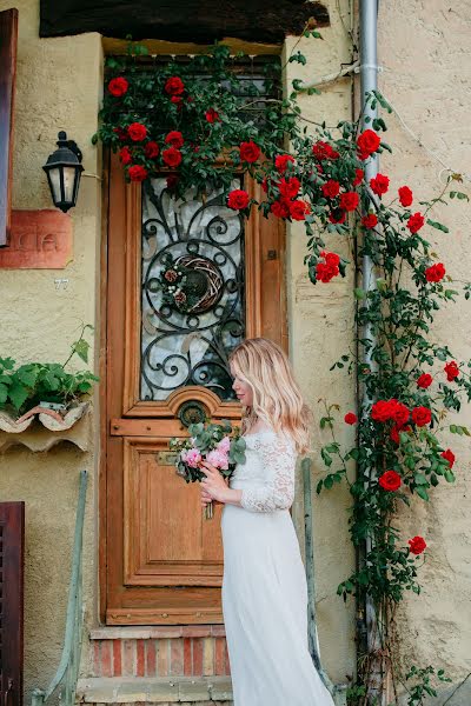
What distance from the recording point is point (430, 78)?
16.4ft

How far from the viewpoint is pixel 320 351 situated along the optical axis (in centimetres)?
478

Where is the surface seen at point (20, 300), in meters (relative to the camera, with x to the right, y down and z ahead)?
(-1.10, -0.27, 4.75)

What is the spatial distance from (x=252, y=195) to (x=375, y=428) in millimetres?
1485

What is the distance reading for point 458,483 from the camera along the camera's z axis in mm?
4738

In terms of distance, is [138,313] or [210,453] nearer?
[210,453]

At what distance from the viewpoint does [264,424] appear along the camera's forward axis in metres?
3.68

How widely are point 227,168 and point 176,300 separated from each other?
29.6 inches

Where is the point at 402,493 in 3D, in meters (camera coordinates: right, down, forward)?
(0.83, 0.70, 4.63)

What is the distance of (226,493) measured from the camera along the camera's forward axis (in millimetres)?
3625

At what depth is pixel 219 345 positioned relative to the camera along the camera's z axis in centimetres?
501

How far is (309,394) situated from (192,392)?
0.62 metres

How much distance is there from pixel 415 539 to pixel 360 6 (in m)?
2.76

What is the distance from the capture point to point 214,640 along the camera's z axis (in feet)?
15.0

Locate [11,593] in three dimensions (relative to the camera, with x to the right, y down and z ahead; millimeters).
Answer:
(-1032, 1108, 4277)

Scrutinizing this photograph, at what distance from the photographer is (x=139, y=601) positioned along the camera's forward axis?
15.7 ft

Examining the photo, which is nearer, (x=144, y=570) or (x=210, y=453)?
(x=210, y=453)

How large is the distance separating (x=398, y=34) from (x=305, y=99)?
633mm

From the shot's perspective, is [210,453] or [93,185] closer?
[210,453]

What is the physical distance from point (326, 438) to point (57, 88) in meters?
2.31

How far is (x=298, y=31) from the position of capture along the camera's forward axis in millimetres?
4996
